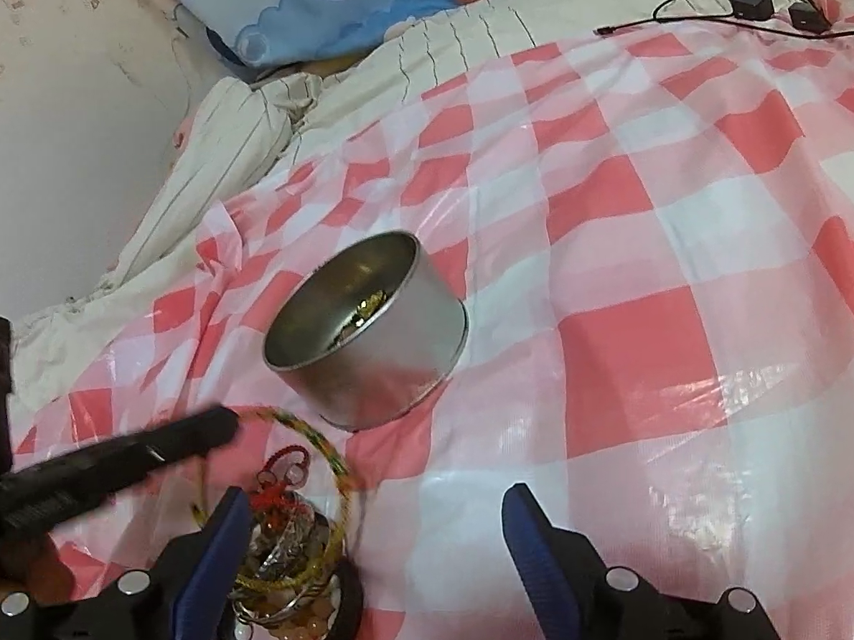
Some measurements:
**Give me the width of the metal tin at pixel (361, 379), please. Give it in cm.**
I'd put it at 8.4 centimeters.

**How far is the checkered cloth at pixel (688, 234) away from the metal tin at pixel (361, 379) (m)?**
I'd say 0.154 meters.

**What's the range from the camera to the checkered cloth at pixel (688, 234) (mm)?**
138 millimeters from the camera.

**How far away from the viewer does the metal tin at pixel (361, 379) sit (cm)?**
The depth is 19.2 centimeters.

